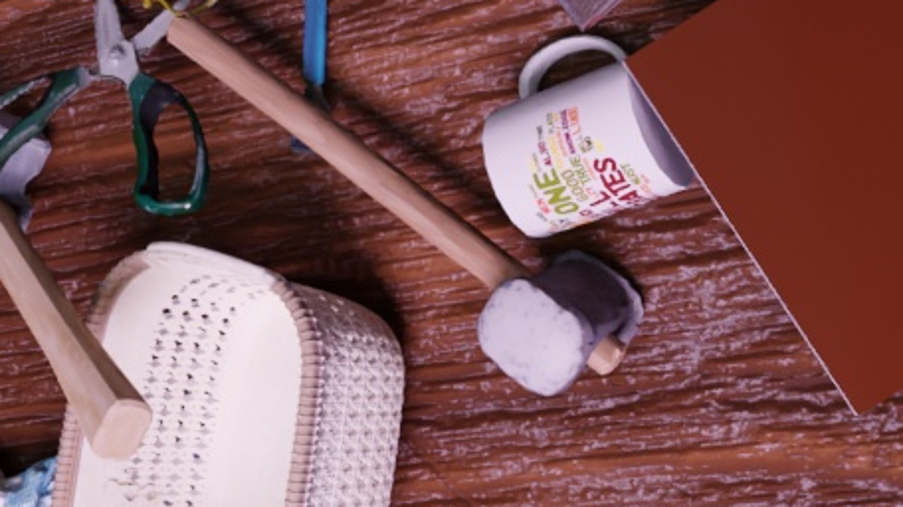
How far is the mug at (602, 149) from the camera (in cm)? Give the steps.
Edges: (540, 48), (630, 209)
Actual size across the line of sight ≈ 10.1 cm
Size in pixels = √((630 − 540)² + (209 − 48)²) = 184 px
Focal length ≈ 1820 px
Depth = focal length × actual size ÷ size in pixels = 1820 × 10.1 ÷ 184 = 99.9 cm
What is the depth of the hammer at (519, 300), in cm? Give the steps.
Edges: (168, 42), (639, 324)
Actual size across the line of sight ≈ 31.3 cm
Size in pixels = √((639 − 168)² + (324 − 42)²) = 549 px
Depth = focal length × actual size ÷ size in pixels = 1820 × 31.3 ÷ 549 = 103.8 cm
